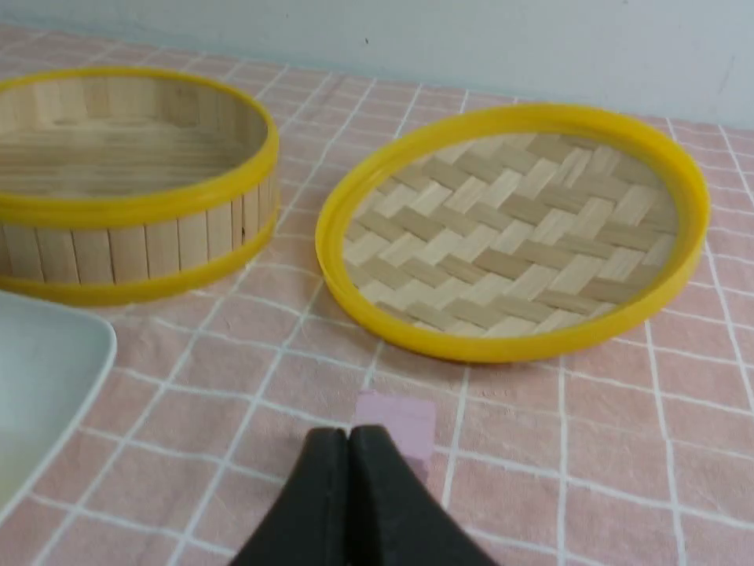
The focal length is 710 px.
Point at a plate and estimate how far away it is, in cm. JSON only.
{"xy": [512, 229], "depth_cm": 44.8}
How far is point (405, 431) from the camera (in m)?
0.290
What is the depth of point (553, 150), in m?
0.477
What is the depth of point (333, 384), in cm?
35.9
